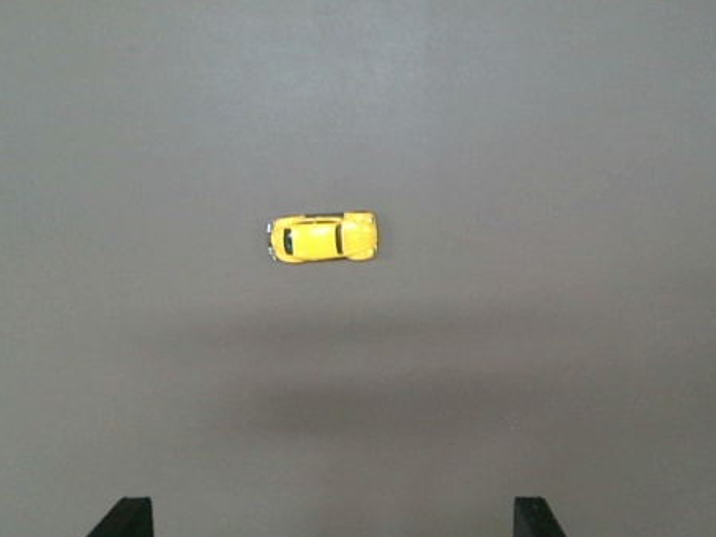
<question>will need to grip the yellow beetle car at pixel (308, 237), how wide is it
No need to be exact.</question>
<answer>45 mm</answer>
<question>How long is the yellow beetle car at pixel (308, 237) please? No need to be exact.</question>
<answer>107 mm</answer>
